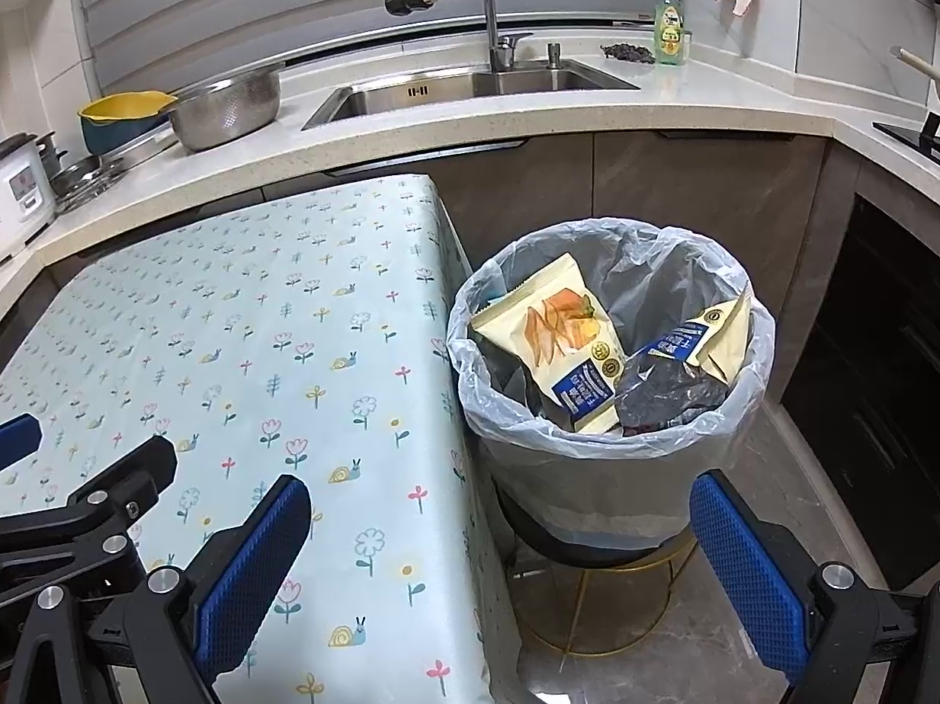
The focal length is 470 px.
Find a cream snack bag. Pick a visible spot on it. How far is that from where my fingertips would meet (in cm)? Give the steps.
Where the fingertips would meet: at (506, 479), depth ~ 12.9 cm
Cream snack bag: at (546, 322), depth ~ 38.0 cm
Forward = object depth - fingertip depth = 38.0 - 12.9 = 25.1 cm
Right of the fingertips ~ 3.5 cm
Down from the fingertips ~ -5.7 cm
Straight-line distance = sqrt(forward**2 + right**2 + down**2) = sqrt(25.1**2 + 3.5**2 + (-5.7)**2) = 26.0 cm
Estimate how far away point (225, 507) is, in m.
0.242
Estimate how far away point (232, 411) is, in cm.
30.2
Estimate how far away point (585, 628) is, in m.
0.812
